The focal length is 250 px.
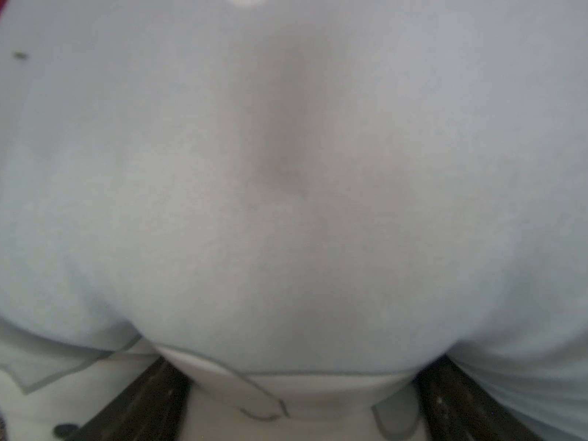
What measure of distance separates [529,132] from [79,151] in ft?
0.335

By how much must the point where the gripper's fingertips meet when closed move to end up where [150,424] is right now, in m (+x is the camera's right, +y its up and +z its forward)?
(-0.046, -0.007, -0.020)

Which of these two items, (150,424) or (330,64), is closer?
(330,64)

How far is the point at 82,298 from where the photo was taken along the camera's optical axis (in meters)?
0.067

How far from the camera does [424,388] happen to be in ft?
0.281

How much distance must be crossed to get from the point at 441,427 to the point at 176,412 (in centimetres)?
8.8

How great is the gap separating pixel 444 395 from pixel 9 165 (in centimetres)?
13.3

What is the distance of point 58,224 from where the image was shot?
6.3 centimetres

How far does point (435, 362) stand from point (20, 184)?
0.126m

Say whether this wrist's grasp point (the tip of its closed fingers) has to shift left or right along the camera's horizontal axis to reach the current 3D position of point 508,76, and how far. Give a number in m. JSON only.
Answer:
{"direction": "right", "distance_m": 0.043}

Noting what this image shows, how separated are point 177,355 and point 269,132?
0.185 ft

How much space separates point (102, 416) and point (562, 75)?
13.2cm

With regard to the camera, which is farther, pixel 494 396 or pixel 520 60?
pixel 494 396

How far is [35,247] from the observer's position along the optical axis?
2.54 inches

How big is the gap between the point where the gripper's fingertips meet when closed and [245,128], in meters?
0.081

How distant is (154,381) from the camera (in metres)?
0.077

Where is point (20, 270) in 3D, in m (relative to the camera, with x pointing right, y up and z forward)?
(-0.071, -0.012, 0.066)

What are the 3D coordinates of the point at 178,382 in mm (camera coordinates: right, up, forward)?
(-40, -53, 87)

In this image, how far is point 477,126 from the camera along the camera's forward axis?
0.052 m

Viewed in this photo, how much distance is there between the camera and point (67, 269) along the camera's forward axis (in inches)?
2.55

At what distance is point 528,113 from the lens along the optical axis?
5.2 centimetres

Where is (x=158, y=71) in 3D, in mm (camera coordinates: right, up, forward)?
(-31, 32, 58)

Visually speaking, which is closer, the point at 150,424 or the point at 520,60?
the point at 520,60

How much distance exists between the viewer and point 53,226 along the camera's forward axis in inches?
2.48
